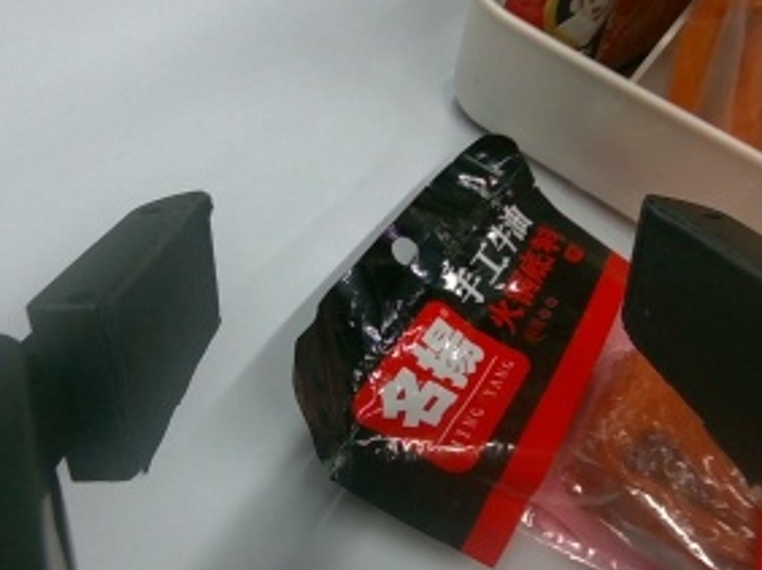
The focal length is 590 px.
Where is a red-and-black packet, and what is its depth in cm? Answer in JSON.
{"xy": [449, 347], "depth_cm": 15.2}
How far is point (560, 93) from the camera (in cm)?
18.2
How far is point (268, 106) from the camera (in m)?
0.209
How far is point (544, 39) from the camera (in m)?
0.173
